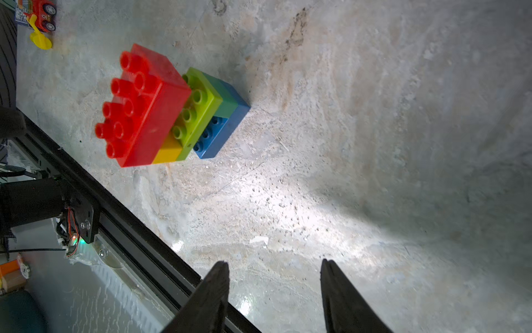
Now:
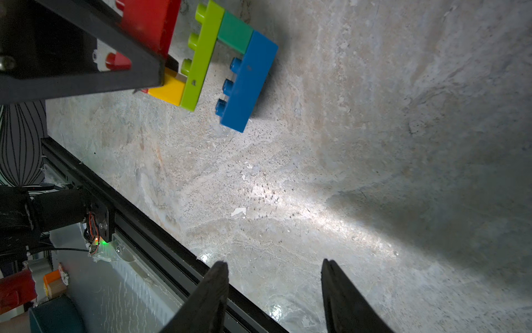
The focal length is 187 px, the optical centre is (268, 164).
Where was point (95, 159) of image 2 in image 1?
[80, 148]
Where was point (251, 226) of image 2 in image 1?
[272, 258]
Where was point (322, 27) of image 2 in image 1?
[389, 72]
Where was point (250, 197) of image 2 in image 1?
[275, 228]
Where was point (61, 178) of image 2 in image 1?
[30, 160]
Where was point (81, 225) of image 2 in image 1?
[54, 218]
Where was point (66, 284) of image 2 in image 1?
[25, 277]
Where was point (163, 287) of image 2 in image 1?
[156, 302]
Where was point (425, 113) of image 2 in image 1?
[487, 186]
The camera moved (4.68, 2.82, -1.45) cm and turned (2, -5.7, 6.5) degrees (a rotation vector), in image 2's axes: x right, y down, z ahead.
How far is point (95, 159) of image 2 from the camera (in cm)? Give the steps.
Same point in image 1: (80, 148)
Lens distortion: small
Without the rotation = (80, 148) rotated by (-2, 5.7, -6.5) degrees = (114, 174)
Disparity in x = 114 − 95 = 19 px
Pixels from centre = 114 − 268 = -154 px
Depth = (focal length × move right − pixels from centre × move ahead) / disparity = (187 × 4.68 − (-154) × (-1.45)) / 19 = (875.16 − 223.3) / 19 = 651.86 / 19 = 34.3 cm
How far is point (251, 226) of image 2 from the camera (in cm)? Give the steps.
Same point in image 1: (272, 258)
Lens distortion: small, but non-square pixels can throw off triangulation
Estimated depth ≈ 18.6 cm
